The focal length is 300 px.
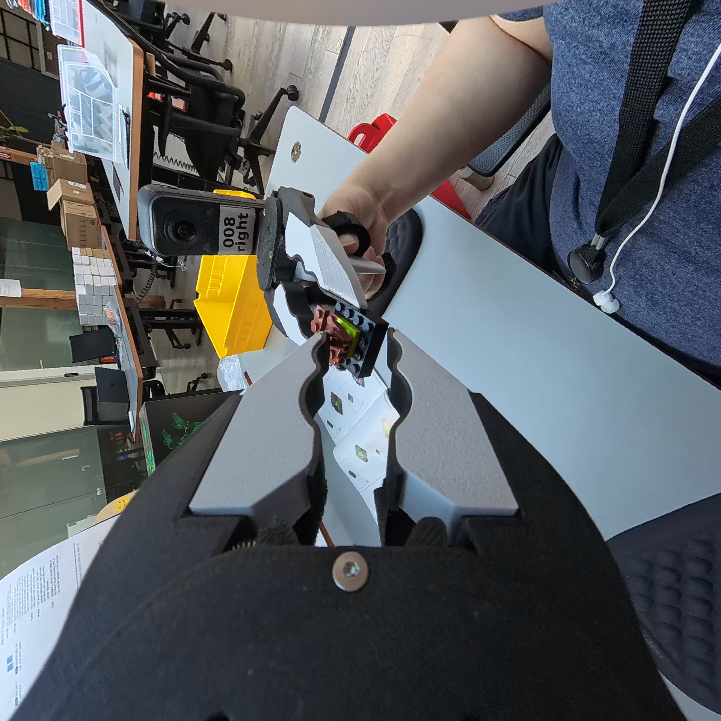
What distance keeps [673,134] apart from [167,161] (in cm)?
234.1

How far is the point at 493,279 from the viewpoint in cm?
33.5

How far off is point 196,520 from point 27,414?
5.713 m

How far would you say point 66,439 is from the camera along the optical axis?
3.843 m

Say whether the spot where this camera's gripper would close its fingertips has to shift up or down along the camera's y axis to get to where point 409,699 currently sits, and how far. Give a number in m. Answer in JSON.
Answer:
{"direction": "down", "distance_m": 0.057}

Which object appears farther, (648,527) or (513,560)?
(648,527)

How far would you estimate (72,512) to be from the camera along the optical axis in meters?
3.389

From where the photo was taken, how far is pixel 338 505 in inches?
22.29

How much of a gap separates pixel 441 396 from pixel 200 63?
7.864 ft

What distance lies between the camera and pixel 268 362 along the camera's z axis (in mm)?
722

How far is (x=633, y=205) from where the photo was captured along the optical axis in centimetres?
18.3

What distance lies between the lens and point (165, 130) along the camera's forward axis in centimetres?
135.5

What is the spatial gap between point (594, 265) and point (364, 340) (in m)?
0.212

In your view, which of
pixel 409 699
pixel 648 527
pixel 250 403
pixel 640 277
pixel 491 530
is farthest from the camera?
pixel 648 527

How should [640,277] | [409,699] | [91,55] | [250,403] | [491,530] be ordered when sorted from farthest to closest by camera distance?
[91,55] > [640,277] > [250,403] > [491,530] > [409,699]

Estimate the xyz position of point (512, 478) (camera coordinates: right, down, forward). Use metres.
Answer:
(0.035, 0.027, 0.069)

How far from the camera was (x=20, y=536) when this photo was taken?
10.062ft

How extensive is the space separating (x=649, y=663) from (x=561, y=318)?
11.98 inches

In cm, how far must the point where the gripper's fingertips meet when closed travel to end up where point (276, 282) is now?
11.5

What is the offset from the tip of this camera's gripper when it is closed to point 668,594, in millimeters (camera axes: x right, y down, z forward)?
(244, 199, 86)

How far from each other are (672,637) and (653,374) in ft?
0.680

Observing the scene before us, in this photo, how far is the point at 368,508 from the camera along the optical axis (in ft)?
1.668

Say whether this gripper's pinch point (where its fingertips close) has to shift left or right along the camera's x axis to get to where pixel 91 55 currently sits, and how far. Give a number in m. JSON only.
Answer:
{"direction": "left", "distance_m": 1.257}

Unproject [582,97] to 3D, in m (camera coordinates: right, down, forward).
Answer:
(0.129, -0.152, 0.175)

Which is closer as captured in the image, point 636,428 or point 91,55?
point 636,428

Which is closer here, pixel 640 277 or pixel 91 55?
pixel 640 277

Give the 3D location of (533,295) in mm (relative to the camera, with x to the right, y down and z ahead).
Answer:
(176, -66, 308)
